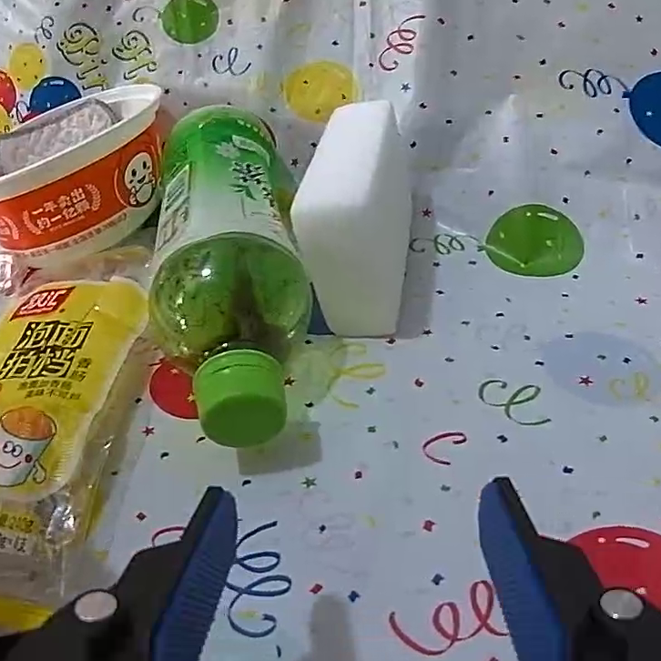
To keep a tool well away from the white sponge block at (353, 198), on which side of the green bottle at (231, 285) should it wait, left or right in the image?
Left.

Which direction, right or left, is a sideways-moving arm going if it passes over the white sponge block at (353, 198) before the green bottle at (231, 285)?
Left.

